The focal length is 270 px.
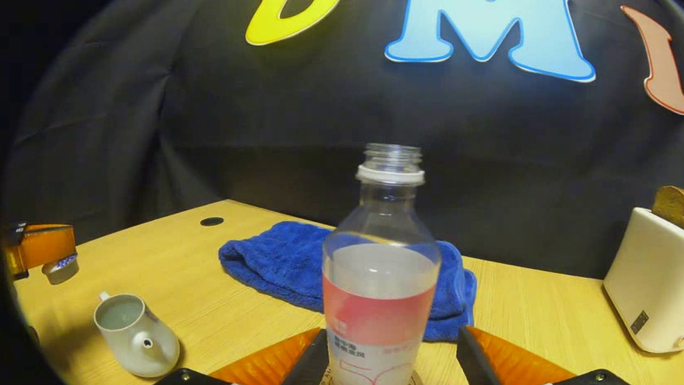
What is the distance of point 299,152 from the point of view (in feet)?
1.827

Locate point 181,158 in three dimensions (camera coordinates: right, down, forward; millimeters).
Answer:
(-583, -152, 820)

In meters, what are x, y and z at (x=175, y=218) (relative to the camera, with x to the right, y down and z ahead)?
(-0.466, 0.062, 0.626)

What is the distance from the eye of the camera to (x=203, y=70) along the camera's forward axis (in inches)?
27.12

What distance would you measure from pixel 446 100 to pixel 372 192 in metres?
0.361

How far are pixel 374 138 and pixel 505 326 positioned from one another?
39.2cm

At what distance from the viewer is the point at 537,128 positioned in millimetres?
320

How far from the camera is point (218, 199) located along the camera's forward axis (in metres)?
0.744

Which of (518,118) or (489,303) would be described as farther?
(518,118)

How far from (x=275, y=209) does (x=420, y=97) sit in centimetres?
42.7

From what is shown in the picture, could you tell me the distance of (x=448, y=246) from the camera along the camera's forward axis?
0.323 metres

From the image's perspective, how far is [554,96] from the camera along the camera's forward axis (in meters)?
0.295

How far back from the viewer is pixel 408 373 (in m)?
0.127

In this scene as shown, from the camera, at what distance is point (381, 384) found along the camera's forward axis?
0.118 m

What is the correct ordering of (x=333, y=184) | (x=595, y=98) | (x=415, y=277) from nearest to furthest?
(x=415, y=277)
(x=595, y=98)
(x=333, y=184)

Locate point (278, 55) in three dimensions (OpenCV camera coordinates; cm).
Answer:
(-16.5, -37.0, 54.3)

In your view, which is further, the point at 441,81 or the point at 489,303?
the point at 441,81

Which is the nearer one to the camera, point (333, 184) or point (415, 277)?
point (415, 277)

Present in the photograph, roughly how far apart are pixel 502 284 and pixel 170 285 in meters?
0.482

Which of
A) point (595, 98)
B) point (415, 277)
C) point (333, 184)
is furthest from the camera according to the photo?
point (333, 184)

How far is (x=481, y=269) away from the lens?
35.3cm

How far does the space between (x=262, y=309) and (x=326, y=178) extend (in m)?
0.328

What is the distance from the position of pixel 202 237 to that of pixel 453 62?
23.43 inches
